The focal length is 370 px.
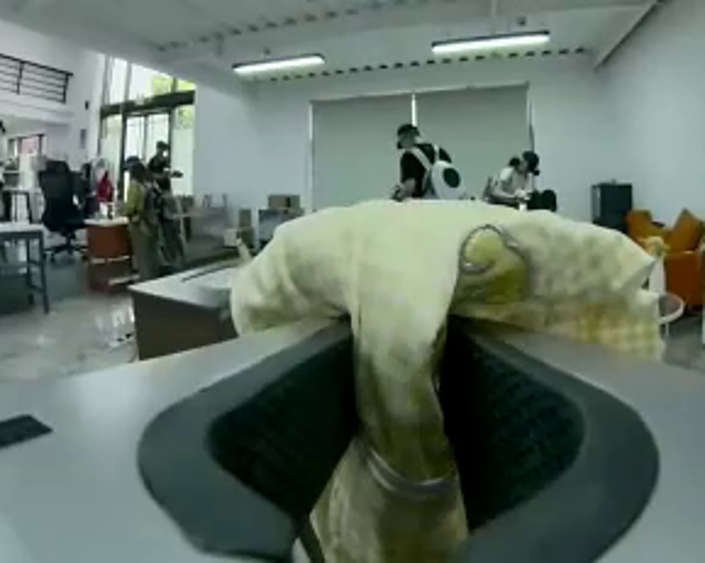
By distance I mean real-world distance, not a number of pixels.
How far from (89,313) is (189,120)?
332.3cm

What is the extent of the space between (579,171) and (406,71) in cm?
258.2

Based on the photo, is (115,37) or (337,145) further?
(337,145)

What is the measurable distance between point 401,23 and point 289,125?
243.7cm

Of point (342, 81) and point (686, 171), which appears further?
point (342, 81)

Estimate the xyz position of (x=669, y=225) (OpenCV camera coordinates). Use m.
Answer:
(2.867, -0.293, 2.690)

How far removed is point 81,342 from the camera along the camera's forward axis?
8.878 feet

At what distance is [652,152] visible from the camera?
9.032 feet

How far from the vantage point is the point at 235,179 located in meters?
5.345

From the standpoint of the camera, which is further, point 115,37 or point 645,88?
point 115,37

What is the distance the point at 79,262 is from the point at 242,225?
7.542 feet

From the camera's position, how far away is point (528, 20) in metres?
2.829

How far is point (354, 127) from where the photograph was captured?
466.2cm

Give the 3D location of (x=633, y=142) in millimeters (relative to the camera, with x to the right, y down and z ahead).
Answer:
(3043, -1297, 3126)

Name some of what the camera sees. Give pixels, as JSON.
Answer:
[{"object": "fabric", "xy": [411, 281]}]

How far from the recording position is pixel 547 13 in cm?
235.9

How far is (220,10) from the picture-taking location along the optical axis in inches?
114.85

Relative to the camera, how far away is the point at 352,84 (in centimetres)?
445.0
